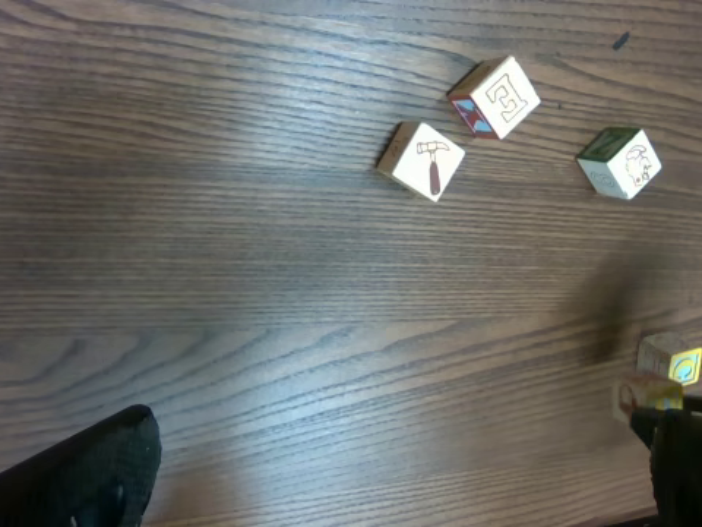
Query: If the green-sided block at pixel (617, 163) and the hammer block at pixel (427, 158) traded places, would the hammer block at pixel (427, 158) end up to the right or left of the green-sided block at pixel (617, 163)?
Result: right
Query: Turn the photo upside down with a half-turn. Is the green-sided block at pixel (617, 163) then to the right or left of the hammer block at pixel (427, 158)?
Result: left
Query: If this photo were cropped to just its right half, would most of the red-and-blue block at pixel (496, 97) survive the crop?
Result: yes
